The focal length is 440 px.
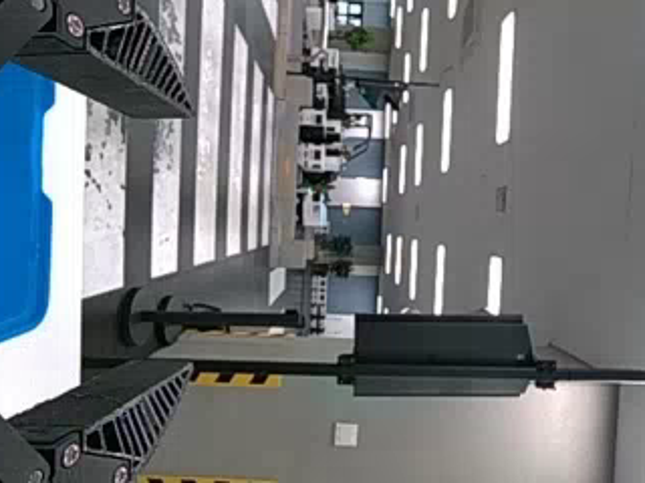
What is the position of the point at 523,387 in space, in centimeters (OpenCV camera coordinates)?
(82.2, 59.9, 172.8)

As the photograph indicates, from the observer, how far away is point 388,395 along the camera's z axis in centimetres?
180.1

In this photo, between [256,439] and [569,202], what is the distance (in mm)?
2608

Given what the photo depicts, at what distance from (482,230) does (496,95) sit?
1.491 metres

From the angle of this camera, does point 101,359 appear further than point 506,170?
No

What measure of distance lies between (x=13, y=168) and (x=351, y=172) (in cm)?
1230.9

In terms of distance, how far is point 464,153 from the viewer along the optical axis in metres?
5.788

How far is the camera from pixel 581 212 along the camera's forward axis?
111.82 inches

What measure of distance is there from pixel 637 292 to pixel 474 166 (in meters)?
3.288

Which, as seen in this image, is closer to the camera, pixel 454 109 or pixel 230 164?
pixel 230 164

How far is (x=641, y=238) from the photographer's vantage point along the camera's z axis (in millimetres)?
2217

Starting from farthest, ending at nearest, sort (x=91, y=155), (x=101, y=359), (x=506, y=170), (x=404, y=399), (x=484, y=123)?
(x=484, y=123) → (x=506, y=170) → (x=404, y=399) → (x=91, y=155) → (x=101, y=359)

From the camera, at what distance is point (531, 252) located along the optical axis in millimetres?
3600

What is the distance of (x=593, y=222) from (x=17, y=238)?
3.053 m

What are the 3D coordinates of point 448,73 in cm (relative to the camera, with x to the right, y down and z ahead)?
(200.5, -267.6, 676.7)

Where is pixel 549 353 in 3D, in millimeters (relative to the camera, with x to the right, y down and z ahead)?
(1621, 800, 3002)

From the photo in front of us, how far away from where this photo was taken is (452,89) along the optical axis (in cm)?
657.7

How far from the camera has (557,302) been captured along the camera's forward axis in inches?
122.65

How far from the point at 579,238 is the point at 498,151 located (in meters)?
1.875

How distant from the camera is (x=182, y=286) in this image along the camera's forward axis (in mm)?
3138

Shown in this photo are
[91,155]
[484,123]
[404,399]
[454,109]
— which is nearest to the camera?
[91,155]

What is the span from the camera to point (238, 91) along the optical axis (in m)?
4.417

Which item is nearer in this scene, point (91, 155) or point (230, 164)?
point (91, 155)
